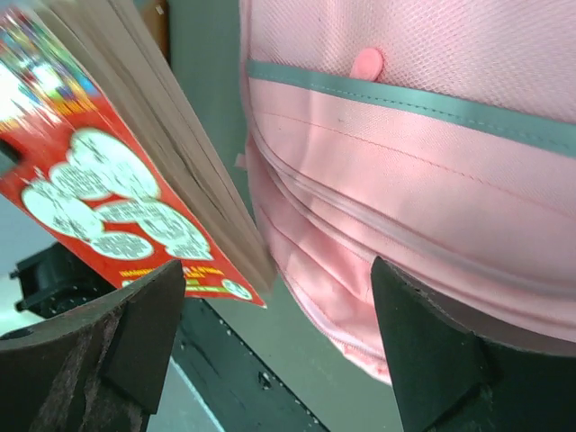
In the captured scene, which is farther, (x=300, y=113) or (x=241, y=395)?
(x=241, y=395)

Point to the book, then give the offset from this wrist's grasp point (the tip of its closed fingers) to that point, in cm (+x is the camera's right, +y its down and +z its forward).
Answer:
[99, 198], offset (-9.9, -3.1, 4.3)

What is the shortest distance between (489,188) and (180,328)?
0.422m

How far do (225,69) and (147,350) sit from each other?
32.6 cm

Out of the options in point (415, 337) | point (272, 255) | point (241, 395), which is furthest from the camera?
point (241, 395)

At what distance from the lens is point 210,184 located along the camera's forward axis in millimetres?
185

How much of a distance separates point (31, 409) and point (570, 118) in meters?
0.162

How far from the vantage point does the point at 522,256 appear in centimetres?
13.4

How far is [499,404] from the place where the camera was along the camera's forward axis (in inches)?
2.50

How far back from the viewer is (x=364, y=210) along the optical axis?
0.182 metres

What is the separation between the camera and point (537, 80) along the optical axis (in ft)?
0.392

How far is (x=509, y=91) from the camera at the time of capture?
12.6 cm

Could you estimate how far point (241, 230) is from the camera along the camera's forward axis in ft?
0.701

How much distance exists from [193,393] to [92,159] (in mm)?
376

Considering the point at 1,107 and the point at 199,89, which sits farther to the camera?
the point at 199,89

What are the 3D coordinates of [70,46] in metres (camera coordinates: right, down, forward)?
(-0.081, -0.064, 0.130)

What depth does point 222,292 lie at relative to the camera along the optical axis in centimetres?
24.1

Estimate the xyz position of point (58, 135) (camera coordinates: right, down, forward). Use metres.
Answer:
(-0.106, -0.038, 0.160)
